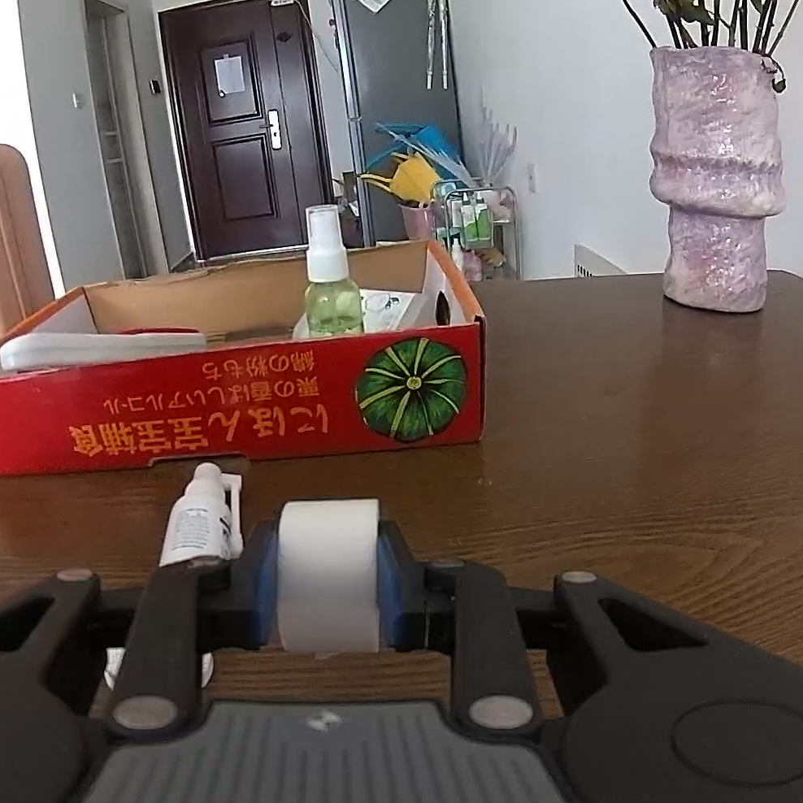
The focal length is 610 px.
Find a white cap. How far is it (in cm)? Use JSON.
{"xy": [326, 254], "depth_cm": 32.0}
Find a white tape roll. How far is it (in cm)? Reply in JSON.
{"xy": [326, 537], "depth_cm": 11.5}
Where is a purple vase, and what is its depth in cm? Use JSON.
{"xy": [714, 145], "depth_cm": 39.6}
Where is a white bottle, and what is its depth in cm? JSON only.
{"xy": [204, 526], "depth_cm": 24.3}
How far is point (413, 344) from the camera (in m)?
0.297
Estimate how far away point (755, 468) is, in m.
0.258
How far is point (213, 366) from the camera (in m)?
0.307
